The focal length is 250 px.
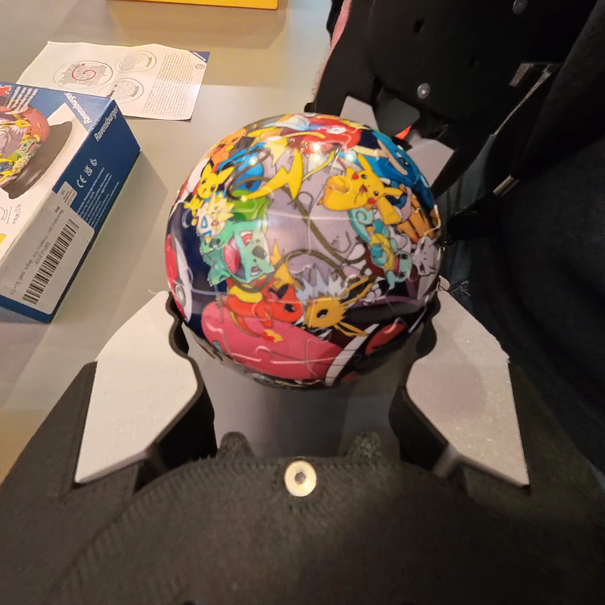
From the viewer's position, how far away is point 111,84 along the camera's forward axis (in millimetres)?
303

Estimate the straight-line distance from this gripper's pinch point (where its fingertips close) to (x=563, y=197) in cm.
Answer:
16.6

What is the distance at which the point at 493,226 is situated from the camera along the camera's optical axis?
212 millimetres

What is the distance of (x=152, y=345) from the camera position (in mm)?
85

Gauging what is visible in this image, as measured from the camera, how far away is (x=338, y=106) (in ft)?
0.411

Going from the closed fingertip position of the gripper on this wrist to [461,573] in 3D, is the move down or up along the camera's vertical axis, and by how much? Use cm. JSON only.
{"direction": "down", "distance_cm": 5.1}

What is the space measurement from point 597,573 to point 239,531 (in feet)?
0.192

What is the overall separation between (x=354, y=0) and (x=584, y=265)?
0.176 m

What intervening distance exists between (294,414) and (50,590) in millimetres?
137

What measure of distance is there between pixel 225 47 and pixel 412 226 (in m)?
0.450

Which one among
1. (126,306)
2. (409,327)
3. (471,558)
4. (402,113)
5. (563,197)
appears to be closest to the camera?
(471,558)

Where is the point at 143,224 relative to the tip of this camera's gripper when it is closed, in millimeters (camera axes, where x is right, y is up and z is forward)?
(-141, 59, 83)

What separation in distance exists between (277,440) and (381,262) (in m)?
0.138

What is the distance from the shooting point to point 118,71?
315 mm

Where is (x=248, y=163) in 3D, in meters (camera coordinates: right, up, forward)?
(-0.016, 0.042, 0.077)

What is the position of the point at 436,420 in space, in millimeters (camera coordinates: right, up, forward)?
(33, -29, 63)

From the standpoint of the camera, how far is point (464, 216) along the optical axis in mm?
214

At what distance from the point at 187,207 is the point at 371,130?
0.068 meters

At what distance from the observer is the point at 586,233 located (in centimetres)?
14.1

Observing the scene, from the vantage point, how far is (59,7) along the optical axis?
0.375 metres

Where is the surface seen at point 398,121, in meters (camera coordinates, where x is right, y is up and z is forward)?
(0.050, 0.094, 0.132)

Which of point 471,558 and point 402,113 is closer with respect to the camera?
point 471,558

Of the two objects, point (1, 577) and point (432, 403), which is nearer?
point (1, 577)

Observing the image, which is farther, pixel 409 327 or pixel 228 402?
pixel 228 402

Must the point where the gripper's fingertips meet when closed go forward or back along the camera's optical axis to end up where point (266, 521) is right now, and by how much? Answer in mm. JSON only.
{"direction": "back", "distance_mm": 99}

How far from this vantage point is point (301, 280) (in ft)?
0.241

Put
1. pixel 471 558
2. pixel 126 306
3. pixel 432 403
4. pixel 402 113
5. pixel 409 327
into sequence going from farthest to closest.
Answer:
pixel 126 306
pixel 402 113
pixel 409 327
pixel 432 403
pixel 471 558
